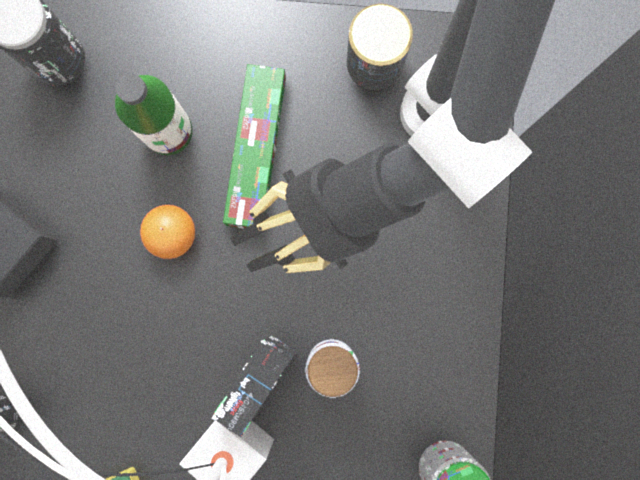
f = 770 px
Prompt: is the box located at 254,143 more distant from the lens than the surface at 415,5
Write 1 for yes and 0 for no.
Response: 0

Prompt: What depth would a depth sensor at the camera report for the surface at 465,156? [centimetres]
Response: 53.2 cm

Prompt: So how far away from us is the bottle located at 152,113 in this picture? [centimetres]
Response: 84.1 cm

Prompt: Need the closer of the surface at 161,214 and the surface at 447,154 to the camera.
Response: The surface at 447,154

